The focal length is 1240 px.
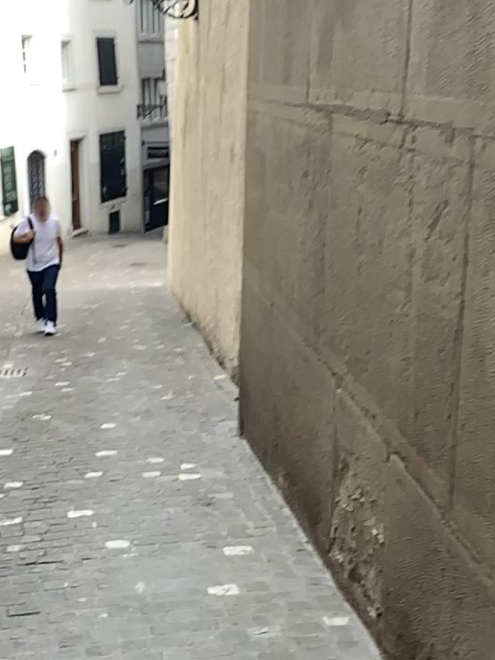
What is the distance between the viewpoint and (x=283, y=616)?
4051mm

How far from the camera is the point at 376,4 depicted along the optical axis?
360 cm

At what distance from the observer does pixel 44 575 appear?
4498 mm

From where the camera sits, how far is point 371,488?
3775 millimetres

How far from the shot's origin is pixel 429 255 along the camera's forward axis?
3.10m

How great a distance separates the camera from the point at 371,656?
145 inches

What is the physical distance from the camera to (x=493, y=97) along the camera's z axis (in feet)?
8.51

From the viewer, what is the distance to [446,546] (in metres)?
2.96
